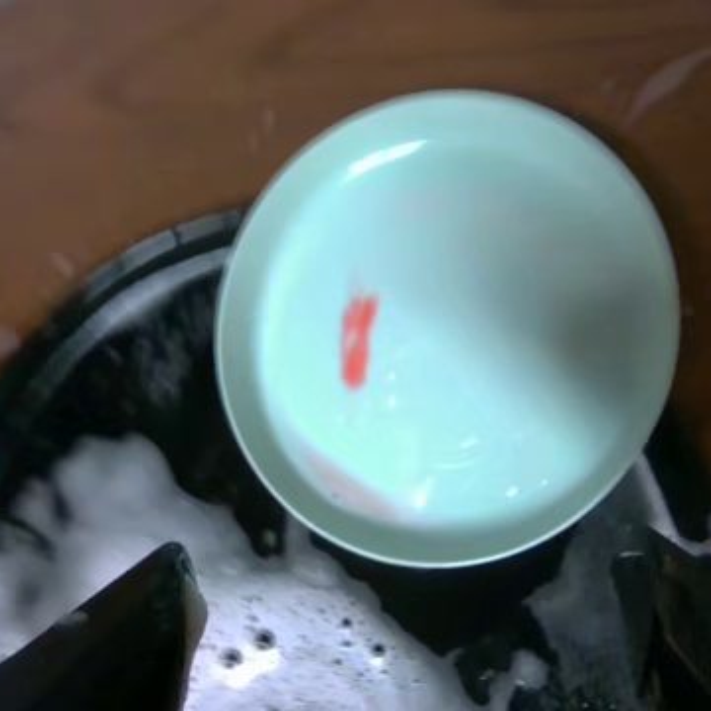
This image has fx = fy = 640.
Is the arm lined up on the foamy plate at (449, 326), give or take 2 cm? No.
Tell me how far into the scene the foamy plate sits, measured from the camera. (in centimetres) About 27.8 cm.
